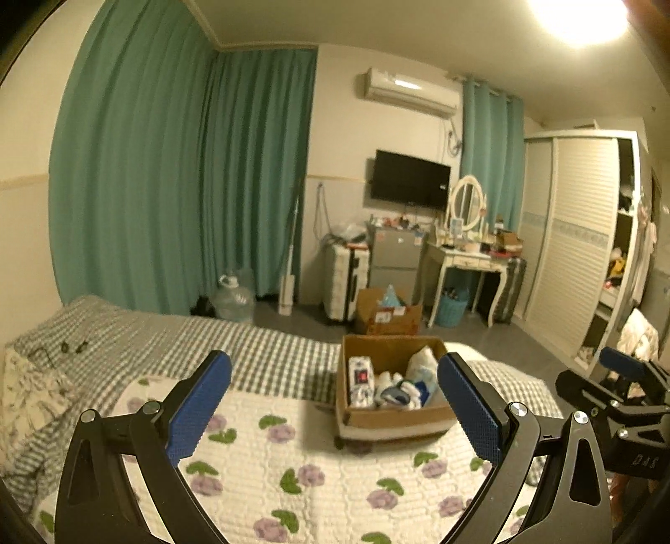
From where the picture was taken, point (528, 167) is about 1.963 m away.
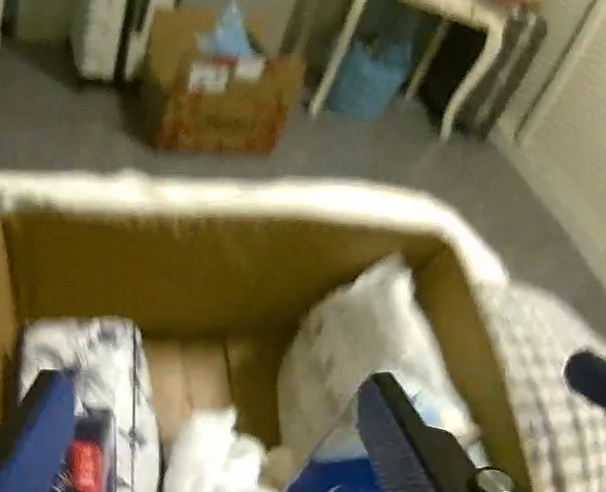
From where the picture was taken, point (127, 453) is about 0.161 m away.
